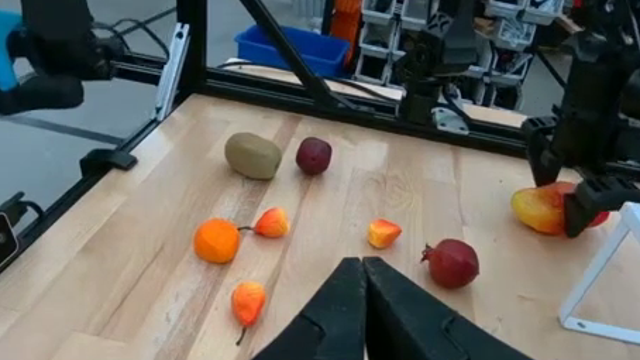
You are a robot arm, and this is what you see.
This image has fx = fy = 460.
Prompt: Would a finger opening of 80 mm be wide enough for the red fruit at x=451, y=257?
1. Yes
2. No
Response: 1.

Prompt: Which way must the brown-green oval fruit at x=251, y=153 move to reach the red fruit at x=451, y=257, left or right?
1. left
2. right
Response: 2.

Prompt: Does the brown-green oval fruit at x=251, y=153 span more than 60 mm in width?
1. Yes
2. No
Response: 2.

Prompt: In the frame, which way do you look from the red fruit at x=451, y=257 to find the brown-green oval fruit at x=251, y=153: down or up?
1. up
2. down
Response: 1.

